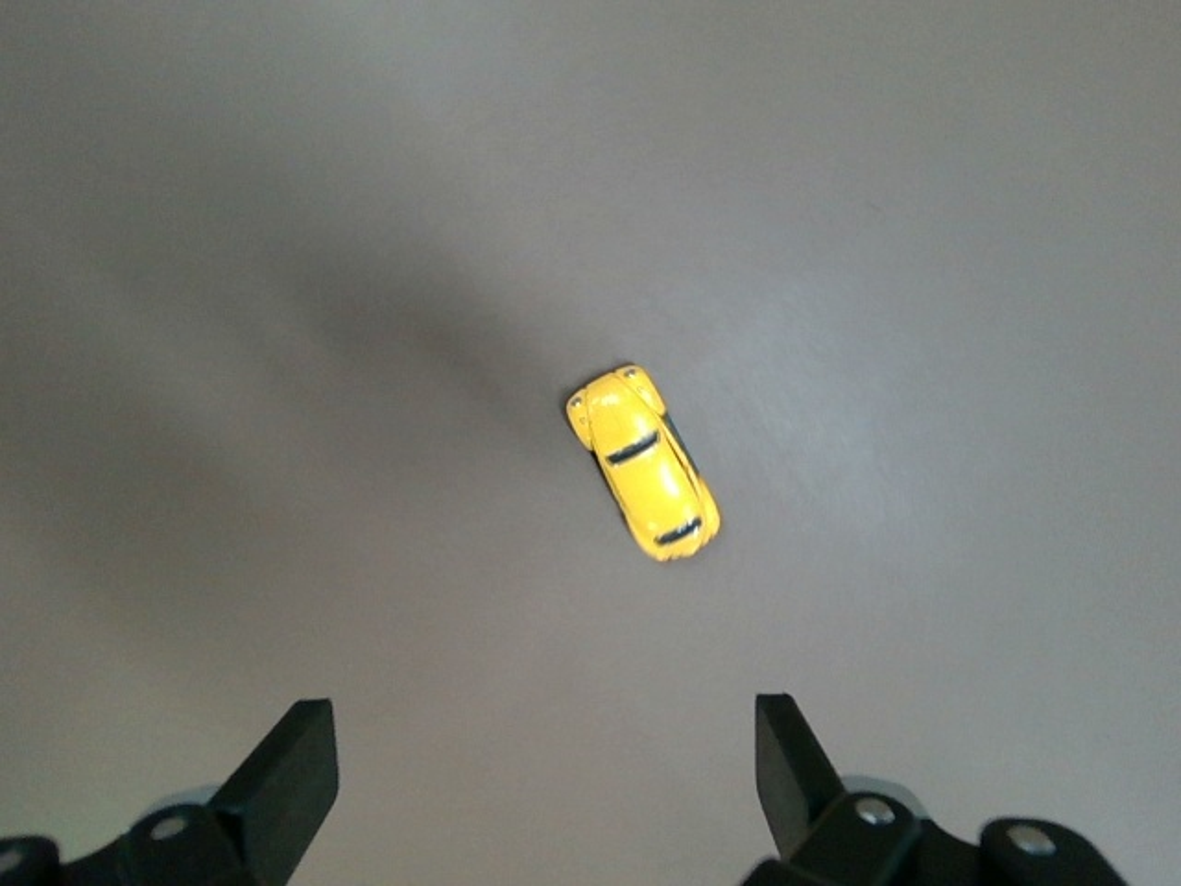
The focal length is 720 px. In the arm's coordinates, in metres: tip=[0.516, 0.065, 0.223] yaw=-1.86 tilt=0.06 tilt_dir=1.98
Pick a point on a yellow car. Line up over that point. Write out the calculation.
Yellow car: pixel (617, 414)
Going straight down, the gripper lands at: (591, 491)
Error right in the image: about 0.014 m
Error up in the image: about 0.046 m
Image right, in the arm's axes = (cos(yaw), sin(yaw)) = (cos(-1.86), sin(-1.86)) = (-0.285, -0.958)
Image up, in the arm's axes = (-sin(yaw), cos(yaw)) = (0.958, -0.285)
Move = error right * image right + error up * image up = 0.014 * (-0.285, -0.958) + 0.046 * (0.958, -0.285) = (0.040, -0.027) m
New position = tip + move = (0.516, 0.065) + (0.040, -0.027) = (0.556, 0.038) m
Distance to move = sqrt(0.040^2 + (-0.027)^2) = 0.048 m
Lined up before the move (within 0.02 m)? 0.048 >= 0.02, so no
